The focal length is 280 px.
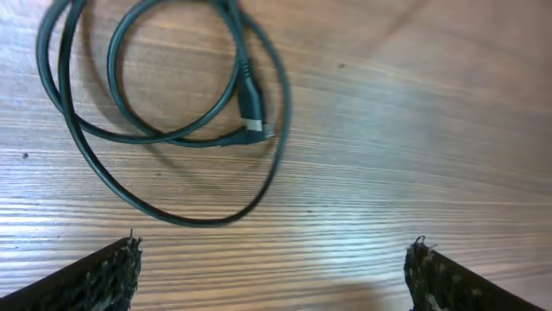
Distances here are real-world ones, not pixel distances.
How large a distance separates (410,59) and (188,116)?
0.663 ft

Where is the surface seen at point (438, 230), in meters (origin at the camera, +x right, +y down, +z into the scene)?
(0.204, 0.093, 0.350)

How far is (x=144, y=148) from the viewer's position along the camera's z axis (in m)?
0.211

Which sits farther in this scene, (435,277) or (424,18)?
(424,18)

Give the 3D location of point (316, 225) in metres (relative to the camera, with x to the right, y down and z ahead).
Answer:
(0.042, 0.071, 0.288)

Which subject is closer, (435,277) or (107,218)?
(435,277)

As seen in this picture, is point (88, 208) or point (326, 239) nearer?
point (88, 208)

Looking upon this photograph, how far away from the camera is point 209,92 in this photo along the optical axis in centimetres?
21.1

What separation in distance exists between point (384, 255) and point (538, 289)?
38.2 centimetres

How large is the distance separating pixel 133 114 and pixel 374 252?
29.2 cm

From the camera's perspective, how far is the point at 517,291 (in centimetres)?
46.9

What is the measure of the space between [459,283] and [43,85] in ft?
0.723

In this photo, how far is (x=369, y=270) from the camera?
1.110 feet

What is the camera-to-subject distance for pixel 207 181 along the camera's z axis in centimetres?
23.6

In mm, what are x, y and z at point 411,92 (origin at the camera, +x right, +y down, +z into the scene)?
(129, -61, 266)

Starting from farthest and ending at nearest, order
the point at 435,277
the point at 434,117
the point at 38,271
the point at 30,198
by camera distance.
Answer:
the point at 434,117 → the point at 38,271 → the point at 30,198 → the point at 435,277

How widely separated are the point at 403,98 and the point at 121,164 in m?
0.252

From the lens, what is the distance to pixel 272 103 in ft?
0.752

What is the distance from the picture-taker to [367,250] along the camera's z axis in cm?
32.4

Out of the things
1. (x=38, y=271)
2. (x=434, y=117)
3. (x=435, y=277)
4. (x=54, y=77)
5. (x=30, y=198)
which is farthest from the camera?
(x=434, y=117)

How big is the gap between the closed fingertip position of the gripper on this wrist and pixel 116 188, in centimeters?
11.6

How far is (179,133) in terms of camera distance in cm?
21.1

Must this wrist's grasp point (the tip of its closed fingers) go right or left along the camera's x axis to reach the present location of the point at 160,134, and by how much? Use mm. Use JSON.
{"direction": "left", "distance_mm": 86}

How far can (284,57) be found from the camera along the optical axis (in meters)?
0.219

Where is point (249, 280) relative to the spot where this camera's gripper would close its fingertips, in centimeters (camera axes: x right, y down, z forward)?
(-2.7, 9.4, 19.3)

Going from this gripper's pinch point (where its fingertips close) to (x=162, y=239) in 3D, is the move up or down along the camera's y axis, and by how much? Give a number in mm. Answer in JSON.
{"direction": "down", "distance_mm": 39}

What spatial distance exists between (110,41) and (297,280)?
28.0 cm
